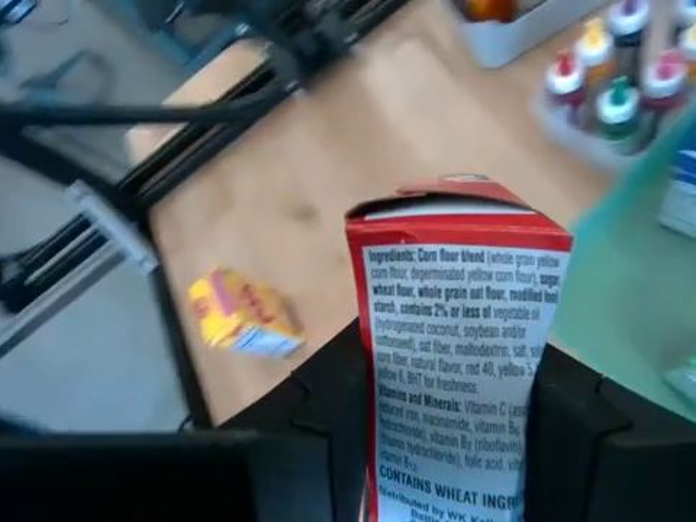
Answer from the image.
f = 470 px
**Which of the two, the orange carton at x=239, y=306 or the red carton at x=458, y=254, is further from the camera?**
The orange carton

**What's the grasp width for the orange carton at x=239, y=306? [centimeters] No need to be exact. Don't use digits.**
Eight centimetres

